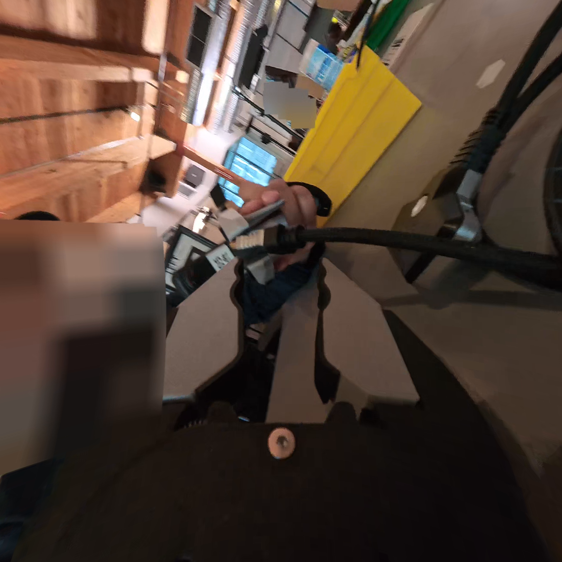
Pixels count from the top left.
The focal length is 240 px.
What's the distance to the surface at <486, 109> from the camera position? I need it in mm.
Approximately 187 mm.
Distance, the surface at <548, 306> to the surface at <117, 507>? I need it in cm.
Approximately 15.1 cm.
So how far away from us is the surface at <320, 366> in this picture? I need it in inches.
Approximately 2.8 in.
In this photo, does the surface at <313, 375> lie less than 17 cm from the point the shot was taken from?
Yes.
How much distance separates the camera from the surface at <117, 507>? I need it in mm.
Approximately 41 mm.
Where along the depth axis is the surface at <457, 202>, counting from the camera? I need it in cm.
Approximately 11.8 cm.
